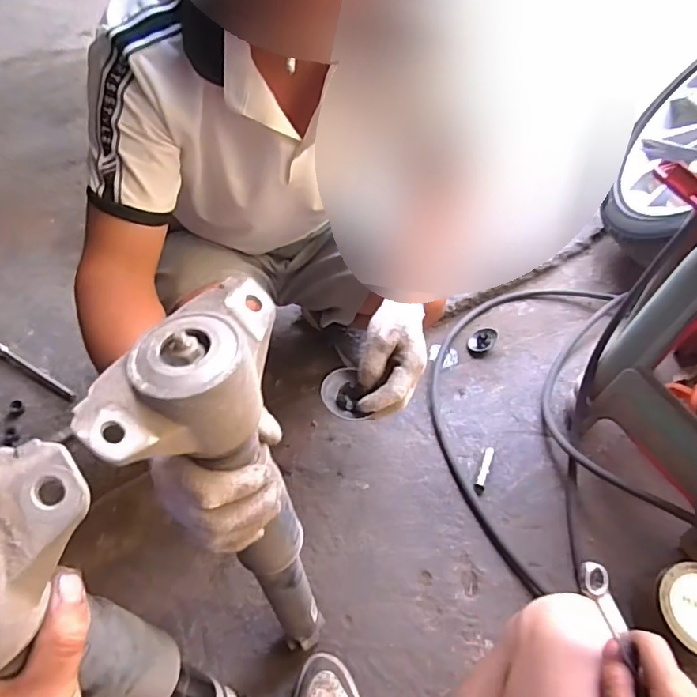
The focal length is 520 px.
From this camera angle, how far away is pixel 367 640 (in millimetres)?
802

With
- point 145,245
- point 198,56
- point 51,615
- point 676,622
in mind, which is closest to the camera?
point 51,615

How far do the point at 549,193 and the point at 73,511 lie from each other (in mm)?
1722

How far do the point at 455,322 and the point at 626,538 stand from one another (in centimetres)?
60.1

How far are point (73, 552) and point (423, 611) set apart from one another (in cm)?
61.0

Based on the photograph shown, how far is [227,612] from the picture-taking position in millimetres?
836

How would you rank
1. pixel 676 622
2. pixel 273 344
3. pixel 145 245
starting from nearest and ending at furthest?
pixel 145 245 < pixel 676 622 < pixel 273 344

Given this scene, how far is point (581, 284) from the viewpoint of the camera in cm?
136.4

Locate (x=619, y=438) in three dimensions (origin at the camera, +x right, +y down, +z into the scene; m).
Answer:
(0.532, 0.177, 1.027)

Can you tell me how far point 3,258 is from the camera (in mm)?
1452

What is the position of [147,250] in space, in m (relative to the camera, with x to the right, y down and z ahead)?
(-0.239, -0.116, 0.623)

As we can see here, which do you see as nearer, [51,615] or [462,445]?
[51,615]

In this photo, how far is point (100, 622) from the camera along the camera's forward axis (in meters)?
0.33

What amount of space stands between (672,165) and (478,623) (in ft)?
2.29

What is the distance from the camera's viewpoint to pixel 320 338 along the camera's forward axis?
1159 millimetres

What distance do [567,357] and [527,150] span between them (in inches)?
32.87

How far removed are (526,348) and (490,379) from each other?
0.14 metres

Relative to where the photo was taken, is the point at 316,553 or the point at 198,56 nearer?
the point at 198,56

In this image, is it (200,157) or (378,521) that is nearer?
(200,157)

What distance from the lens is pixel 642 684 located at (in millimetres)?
404

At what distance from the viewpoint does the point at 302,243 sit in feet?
2.97

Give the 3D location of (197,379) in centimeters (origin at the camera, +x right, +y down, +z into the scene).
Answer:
(-8.8, 1.8, 30.6)

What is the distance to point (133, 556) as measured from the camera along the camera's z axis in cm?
102.8
